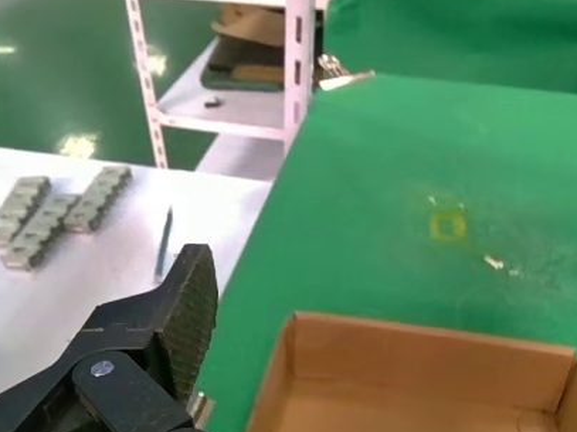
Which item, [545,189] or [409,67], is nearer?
[545,189]

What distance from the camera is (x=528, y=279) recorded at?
485mm

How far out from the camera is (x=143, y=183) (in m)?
0.874

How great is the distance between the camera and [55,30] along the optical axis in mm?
2660

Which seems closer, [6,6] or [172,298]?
[172,298]

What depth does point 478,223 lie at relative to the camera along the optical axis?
0.543 meters

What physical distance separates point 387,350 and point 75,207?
1.761 ft

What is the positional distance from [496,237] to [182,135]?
69.68 inches

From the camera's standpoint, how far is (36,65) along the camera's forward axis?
2453 mm

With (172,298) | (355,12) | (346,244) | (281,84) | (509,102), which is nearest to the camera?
(172,298)

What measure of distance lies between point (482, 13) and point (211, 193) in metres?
0.677

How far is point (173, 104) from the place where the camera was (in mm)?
1714

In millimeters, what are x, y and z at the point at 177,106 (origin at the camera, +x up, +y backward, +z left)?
(292, -1702, 289)

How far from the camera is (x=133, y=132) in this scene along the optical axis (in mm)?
2138

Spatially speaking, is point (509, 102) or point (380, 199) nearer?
point (380, 199)

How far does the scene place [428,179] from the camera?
1.963 feet

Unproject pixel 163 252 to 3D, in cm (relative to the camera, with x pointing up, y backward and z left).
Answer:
(-4.4, -76.1, 14.6)

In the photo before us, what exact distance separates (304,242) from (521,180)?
0.772ft

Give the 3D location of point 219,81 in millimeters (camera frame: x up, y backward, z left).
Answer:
(379, -1778, 189)

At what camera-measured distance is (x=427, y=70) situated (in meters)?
1.247

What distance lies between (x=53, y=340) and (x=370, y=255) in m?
0.350

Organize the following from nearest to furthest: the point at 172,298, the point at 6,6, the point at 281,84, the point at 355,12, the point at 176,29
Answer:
the point at 172,298
the point at 6,6
the point at 355,12
the point at 281,84
the point at 176,29

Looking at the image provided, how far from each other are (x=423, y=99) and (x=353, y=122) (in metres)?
0.107
